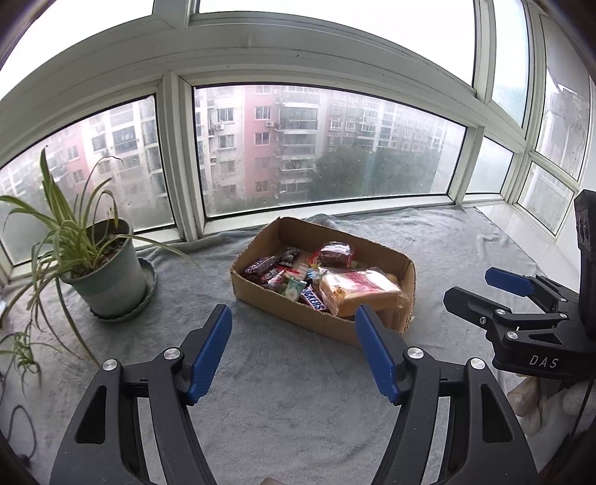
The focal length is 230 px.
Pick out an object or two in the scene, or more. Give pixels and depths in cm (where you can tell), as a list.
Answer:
- potted spider plant (108, 271): 23.4 cm
- grey towel (283, 403): 22.9 cm
- bagged bread loaf (359, 293): 29.0 cm
- brown cardboard box (404, 277): 36.5 cm
- white sill (522, 226)
- red-wrapped dark cake (336, 254): 37.8 cm

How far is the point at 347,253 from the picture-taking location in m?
0.371

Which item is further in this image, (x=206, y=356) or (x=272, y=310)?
(x=272, y=310)

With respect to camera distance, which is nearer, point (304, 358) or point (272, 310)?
point (304, 358)

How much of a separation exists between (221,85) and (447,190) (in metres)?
0.829

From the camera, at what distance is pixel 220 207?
47.7cm

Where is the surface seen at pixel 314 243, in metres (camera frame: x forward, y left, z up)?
(0.431, -0.040, 0.009)

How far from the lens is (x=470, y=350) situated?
0.895 ft

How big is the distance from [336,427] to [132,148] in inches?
21.56

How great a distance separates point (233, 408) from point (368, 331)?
221 millimetres

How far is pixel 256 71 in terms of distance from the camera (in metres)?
0.293

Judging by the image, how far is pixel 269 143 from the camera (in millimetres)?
428

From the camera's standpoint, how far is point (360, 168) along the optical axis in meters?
0.538

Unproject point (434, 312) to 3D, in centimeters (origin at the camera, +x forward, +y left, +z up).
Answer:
(34.1, -25.0, -11.3)

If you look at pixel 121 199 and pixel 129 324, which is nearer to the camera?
pixel 129 324

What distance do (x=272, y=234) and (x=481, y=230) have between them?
0.701m

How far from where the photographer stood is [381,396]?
0.235m

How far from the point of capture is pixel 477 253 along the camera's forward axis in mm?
485
